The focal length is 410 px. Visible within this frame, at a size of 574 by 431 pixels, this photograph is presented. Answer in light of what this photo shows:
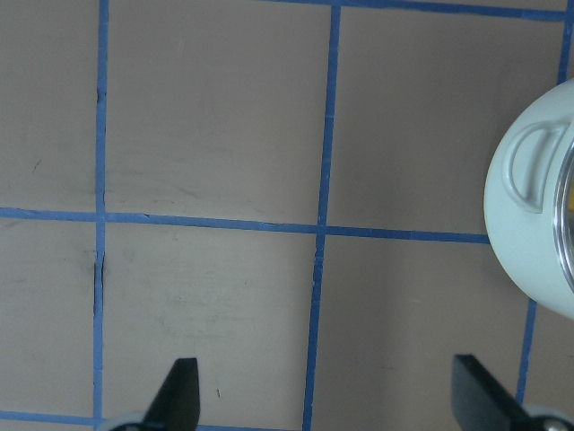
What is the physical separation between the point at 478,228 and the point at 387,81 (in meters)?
0.187

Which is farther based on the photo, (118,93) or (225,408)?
(225,408)

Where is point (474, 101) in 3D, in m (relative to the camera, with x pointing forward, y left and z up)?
(0.438, -0.194, 0.119)

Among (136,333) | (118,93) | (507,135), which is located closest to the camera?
(507,135)

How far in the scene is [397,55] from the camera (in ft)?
1.422

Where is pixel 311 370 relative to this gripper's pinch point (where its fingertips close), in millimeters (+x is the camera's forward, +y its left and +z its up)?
(309, -12, -118)

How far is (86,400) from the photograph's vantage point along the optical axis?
475 mm

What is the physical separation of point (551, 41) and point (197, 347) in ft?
1.650

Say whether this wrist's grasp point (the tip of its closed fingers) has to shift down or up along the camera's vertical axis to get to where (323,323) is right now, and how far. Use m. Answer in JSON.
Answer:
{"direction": "down", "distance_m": 0.063}

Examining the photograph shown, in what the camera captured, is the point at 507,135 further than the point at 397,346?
No

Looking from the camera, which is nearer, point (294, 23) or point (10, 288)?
point (294, 23)

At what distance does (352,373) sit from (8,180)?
435 millimetres

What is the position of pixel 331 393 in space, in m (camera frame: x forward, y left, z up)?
(0.472, -0.046, -0.204)

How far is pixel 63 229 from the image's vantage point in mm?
454

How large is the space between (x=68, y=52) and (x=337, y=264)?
364 millimetres

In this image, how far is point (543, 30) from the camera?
0.430m

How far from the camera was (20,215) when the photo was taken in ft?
1.485

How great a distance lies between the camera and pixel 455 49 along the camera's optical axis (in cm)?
43.3

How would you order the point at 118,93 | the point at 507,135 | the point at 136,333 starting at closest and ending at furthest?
the point at 507,135
the point at 118,93
the point at 136,333

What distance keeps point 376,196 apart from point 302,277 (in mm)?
119

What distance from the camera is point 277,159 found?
1.460 ft

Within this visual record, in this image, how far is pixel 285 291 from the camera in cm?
46.0

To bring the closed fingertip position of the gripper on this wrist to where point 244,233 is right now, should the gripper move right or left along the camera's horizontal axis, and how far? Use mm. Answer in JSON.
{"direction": "left", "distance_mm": 63}

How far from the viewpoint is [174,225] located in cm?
45.3

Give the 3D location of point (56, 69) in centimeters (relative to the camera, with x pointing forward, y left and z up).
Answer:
(43.6, 24.7, 15.3)

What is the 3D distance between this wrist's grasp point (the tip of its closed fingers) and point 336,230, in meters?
0.298

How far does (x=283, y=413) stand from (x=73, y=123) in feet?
1.298
